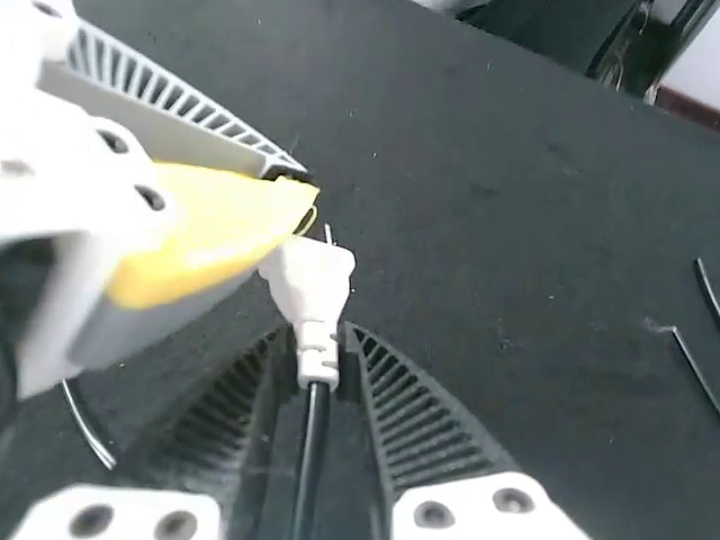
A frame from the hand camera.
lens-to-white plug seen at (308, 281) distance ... 13.0 centimeters.
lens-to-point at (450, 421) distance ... 9.4 centimeters.
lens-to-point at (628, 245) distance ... 29.3 centimeters.
